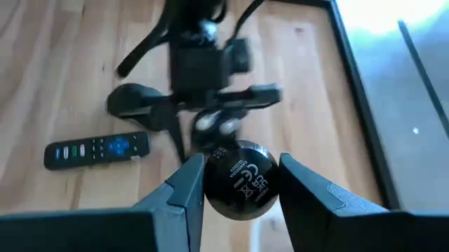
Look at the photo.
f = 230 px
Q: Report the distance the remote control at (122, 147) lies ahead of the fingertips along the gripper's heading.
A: 8.2 in.
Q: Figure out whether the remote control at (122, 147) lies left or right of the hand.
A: Left.
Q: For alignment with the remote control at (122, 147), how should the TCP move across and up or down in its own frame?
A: 6.3 in left, then 3.6 in down.
